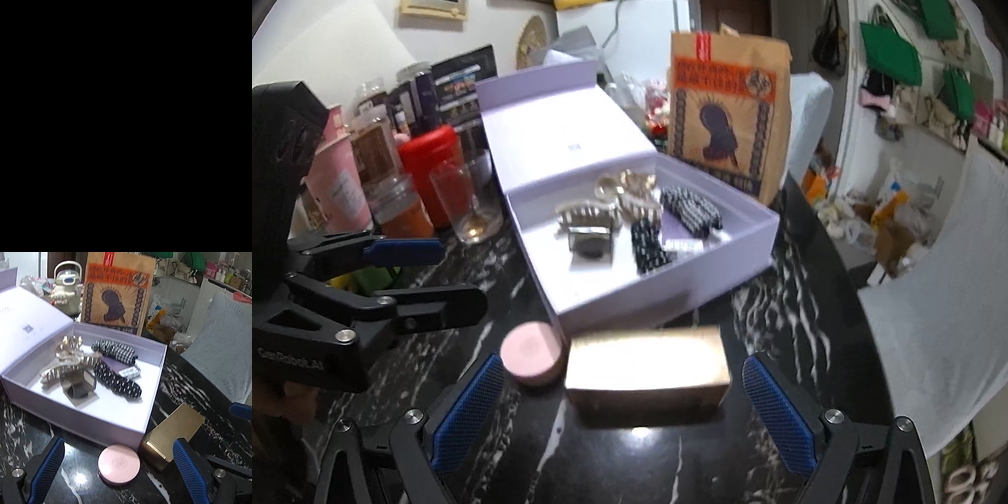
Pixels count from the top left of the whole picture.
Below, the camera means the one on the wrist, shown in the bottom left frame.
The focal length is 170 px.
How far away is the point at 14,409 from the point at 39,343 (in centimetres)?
12.7

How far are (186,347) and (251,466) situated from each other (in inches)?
60.72

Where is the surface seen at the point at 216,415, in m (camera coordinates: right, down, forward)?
(0.181, 0.070, 0.291)

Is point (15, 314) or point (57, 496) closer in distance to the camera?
point (57, 496)

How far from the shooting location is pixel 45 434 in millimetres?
209

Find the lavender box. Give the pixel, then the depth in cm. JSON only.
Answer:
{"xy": [74, 425], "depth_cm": 20.6}

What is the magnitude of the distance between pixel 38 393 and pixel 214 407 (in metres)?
0.322

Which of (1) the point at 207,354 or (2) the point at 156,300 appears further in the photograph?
(2) the point at 156,300

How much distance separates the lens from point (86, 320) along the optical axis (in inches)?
14.94

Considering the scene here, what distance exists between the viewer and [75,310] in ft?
1.757

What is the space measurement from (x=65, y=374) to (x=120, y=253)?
0.279 metres

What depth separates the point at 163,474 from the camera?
0.626 feet

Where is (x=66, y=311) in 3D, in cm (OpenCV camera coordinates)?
(-19.9, -23.2, 51.6)

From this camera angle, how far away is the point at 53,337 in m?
0.308

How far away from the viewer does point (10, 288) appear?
0.312 meters

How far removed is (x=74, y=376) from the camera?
10.30 inches

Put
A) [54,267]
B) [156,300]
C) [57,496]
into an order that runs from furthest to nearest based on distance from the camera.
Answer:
[54,267] → [156,300] → [57,496]

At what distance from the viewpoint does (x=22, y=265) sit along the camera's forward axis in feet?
2.200
